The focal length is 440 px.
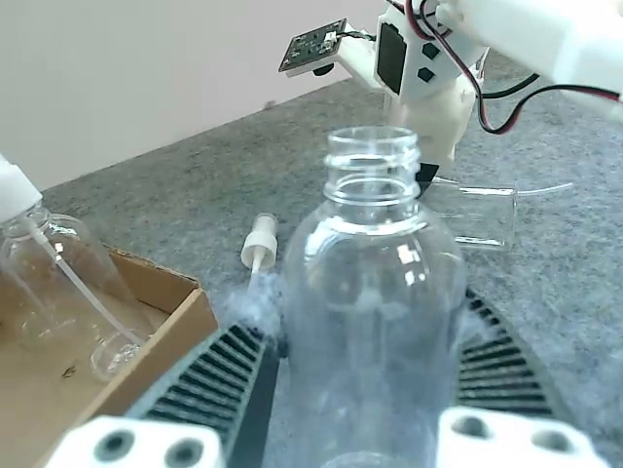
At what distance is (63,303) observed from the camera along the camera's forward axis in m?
0.22

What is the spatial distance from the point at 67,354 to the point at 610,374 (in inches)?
11.45

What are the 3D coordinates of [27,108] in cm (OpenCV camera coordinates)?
(-24.5, -10.8, 38.1)

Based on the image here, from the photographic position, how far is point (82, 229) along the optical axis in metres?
0.21

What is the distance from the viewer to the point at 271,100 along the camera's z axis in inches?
19.15

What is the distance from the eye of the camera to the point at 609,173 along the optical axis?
1.054ft

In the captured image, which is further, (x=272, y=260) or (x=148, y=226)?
(x=148, y=226)

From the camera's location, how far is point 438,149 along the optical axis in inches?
10.53

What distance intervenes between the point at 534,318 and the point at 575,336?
0.80 inches

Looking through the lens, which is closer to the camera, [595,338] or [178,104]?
[595,338]

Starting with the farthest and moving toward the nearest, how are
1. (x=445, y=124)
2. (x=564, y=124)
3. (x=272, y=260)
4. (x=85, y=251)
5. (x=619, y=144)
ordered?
(x=564, y=124)
(x=619, y=144)
(x=272, y=260)
(x=445, y=124)
(x=85, y=251)

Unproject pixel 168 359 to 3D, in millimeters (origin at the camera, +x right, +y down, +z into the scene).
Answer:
(-71, 63, 219)

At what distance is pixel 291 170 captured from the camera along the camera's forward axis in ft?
1.26

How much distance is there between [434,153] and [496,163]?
107 millimetres

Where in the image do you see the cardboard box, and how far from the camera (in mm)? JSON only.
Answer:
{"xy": [155, 342], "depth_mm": 209}

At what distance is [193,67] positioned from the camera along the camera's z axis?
431 mm

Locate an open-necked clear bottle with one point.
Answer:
(375, 292)

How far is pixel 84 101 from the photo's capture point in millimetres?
400

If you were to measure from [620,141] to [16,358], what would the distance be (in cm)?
45.7
